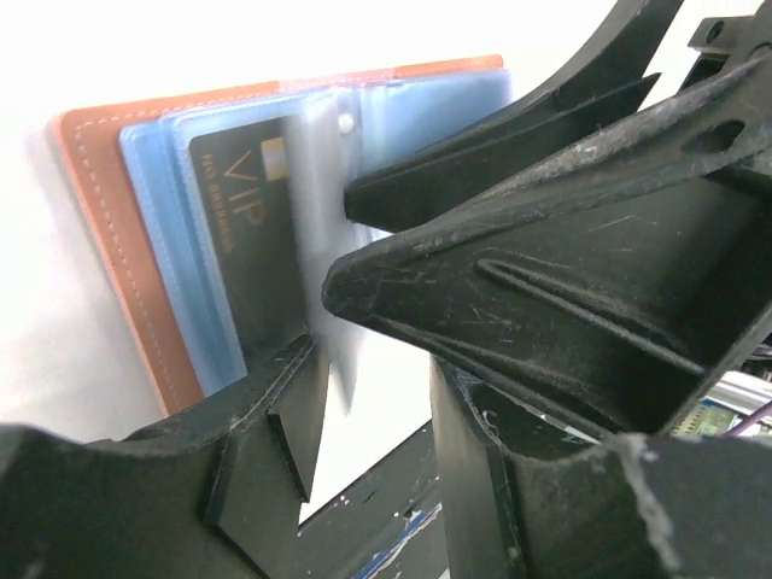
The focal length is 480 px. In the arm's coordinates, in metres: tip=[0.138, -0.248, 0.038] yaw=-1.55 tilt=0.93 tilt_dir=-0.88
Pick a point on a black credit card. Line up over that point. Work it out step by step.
Black credit card: pixel (239, 162)
Going straight down, the gripper lands at: (314, 313)
Gap right in the picture ≈ -0.027 m
Gap up in the picture ≈ 0.056 m
Picture right, in the arm's axes = (cos(yaw), sin(yaw)) = (cos(-1.55), sin(-1.55)) = (0.021, -1.000)
Picture up, in the arm's axes = (-sin(yaw), cos(yaw)) = (1.000, 0.021)
Move = gap right · picture right + gap up · picture up = -0.027 · (0.021, -1.000) + 0.056 · (1.000, 0.021) = (0.055, 0.028) m
Goal = tip + move = (0.138, -0.248) + (0.055, 0.028) = (0.193, -0.220) m
Length of the move = √(0.055² + 0.028²) = 0.062 m
Lined up before the move (within 0.02 m)? 0.062 ≥ 0.02, so no
